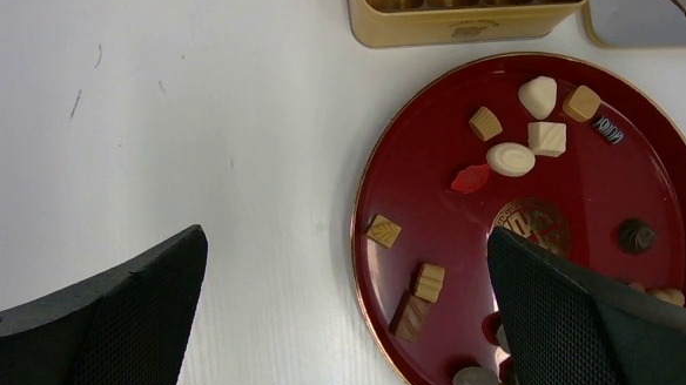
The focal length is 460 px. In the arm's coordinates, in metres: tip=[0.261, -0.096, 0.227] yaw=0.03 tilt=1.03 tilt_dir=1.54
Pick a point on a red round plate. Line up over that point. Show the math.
Red round plate: pixel (646, 177)
Going straight down, the gripper lands at: (320, 250)
Gap right in the picture ≈ 0.278 m
Gap up in the picture ≈ 0.061 m
Picture right, in the arm's axes = (cos(yaw), sin(yaw)) = (cos(0.03), sin(0.03)) = (1.000, 0.030)
Picture up, in the arm's axes = (-sin(yaw), cos(yaw)) = (-0.030, 1.000)
Move = gap right * picture right + gap up * picture up = 0.278 * (1.000, 0.030) + 0.061 * (-0.030, 1.000) = (0.276, 0.069) m
Target = tip + move = (0.261, -0.096) + (0.276, 0.069) = (0.537, -0.027) m
Length of the move = sqrt(0.276^2 + 0.069^2) = 0.284 m
Already lined up (within 0.02 m)? 0.284 >= 0.02, so no
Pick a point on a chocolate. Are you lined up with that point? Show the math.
Chocolate: pixel (636, 236)
Going straight down, the gripper lands at: (320, 250)
Gap right in the picture ≈ 0.253 m
Gap up in the picture ≈ 0.010 m
Picture right, in the arm's axes = (cos(yaw), sin(yaw)) = (cos(0.03), sin(0.03)) = (1.000, 0.030)
Picture up, in the arm's axes = (-sin(yaw), cos(yaw)) = (-0.030, 1.000)
Move = gap right * picture right + gap up * picture up = 0.253 * (1.000, 0.030) + 0.010 * (-0.030, 1.000) = (0.253, 0.018) m
Target = tip + move = (0.261, -0.096) + (0.253, 0.018) = (0.514, -0.078) m
Length of the move = sqrt(0.253^2 + 0.018^2) = 0.254 m
Lined up (within 0.02 m)? 0.254 >= 0.02, so no
